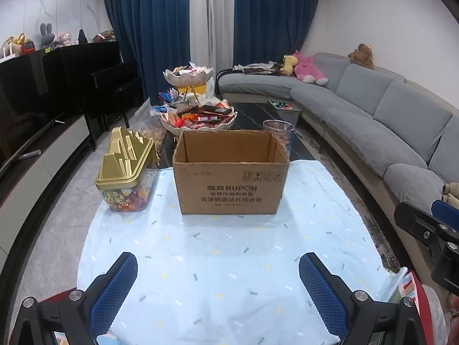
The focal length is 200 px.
To land on the stepped gold lid at (130, 150), should the light blue cloth at (217, 297) move up or down on screen?
1) down 2) up
Answer:
2) up
If the light blue cloth at (217, 297) stays put, which way does the stepped gold lid at (130, 150) go to reach it, right or left?
1) left 2) right
Answer:
2) right
In the picture, would the stepped gold lid at (130, 150) be moved right or left to get to the brown cardboard box at (233, 171)?
1) left 2) right
Answer:
2) right
Quick check: is the brown cardboard box at (233, 171) less than 52 centimeters wide?
1) No 2) Yes
Answer:
2) Yes
vertically in the picture, does the brown cardboard box at (233, 171) go down or up to reach the light blue cloth at (217, 297)?
1) down 2) up
Answer:
1) down
